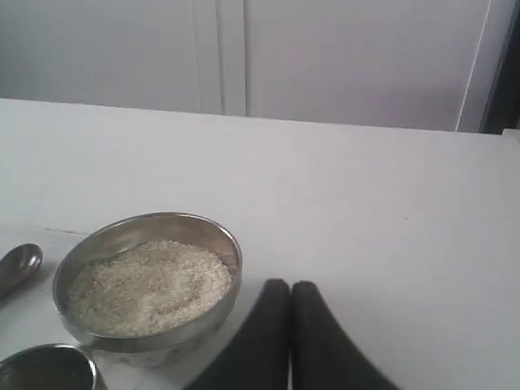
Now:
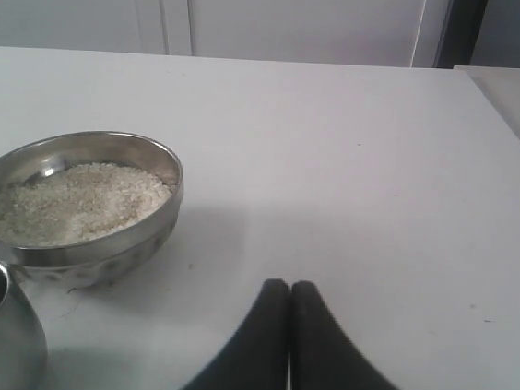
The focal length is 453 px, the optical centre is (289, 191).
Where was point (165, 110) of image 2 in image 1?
[222, 173]
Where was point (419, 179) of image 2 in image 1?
[467, 258]
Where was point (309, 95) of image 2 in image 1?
[358, 160]
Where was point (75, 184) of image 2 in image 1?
[145, 262]
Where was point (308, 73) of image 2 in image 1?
[357, 136]
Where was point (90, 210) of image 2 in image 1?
[158, 289]
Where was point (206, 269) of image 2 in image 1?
hidden
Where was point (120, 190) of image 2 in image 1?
[185, 269]
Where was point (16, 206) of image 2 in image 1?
[95, 283]
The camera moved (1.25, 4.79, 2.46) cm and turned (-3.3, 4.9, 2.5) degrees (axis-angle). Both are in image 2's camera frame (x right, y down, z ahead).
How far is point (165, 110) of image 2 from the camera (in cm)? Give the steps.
In image 1: (222, 173)
Lens distortion: small
With the camera's turn undone = (222, 173) rotated by (3.3, -4.9, -2.5) degrees = (180, 150)
Parallax in y = 150 - 110 = 40 px
Pixels from centre = 150 - 191 = -41 px
Depth = (focal length * move down - pixels from centre * move ahead) / parallax = (453 * 4.79 - (-41) * 2.46) / 40 = (2169.87 - (-100.86)) / 40 = 2270.73 / 40 = 56.8 cm
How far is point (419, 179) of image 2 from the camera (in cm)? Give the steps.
In image 1: (467, 258)
Lens distortion: small
With the camera's turn undone = (467, 258) rotated by (3.3, -4.9, -2.5) degrees = (425, 223)
Parallax in y = 223 - 179 = 44 px
Pixels from centre = 223 - 191 = 32 px
Depth = (focal length * move down - pixels from centre * move ahead) / parallax = (453 * 4.79 - 32 * 2.46) / 44 = (2169.87 - 78.72) / 44 = 2091.15 / 44 = 47.5 cm
